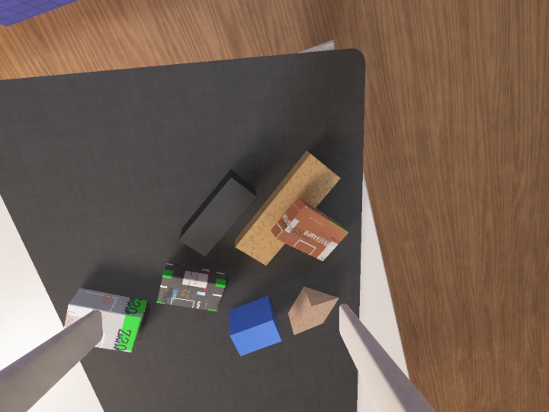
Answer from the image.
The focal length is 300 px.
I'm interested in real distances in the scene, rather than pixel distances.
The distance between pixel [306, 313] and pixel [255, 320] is 0.059 m.
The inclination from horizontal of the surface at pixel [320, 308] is 34 deg.
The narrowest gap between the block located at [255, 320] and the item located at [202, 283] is 0.024 m.
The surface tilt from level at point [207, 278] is 89 deg.
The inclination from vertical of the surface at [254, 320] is 0 deg.
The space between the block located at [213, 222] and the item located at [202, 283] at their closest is 0.034 m.
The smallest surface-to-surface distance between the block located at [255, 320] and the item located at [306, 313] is 0.016 m.
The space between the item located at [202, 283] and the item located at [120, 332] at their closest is 0.023 m.
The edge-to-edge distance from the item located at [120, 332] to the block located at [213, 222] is 0.103 m.
